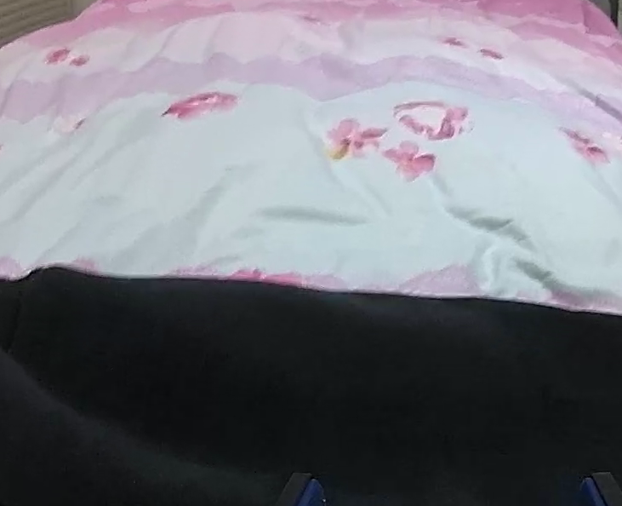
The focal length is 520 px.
The photo places the spot at pixel column 369, row 391 at a depth of 171 millimetres.
The additional distance from the camera to the spot at pixel column 619, row 186, beyond the spot at pixel column 247, row 266, is 76 millimetres.
The distance between the lens and the spot at pixel column 150, row 171 is 373 millimetres.
The camera depth at the spot at pixel column 224, row 146 is 392 millimetres.
The distance from the spot at pixel column 150, row 171 to the spot at pixel column 274, row 45 is 353 millimetres.
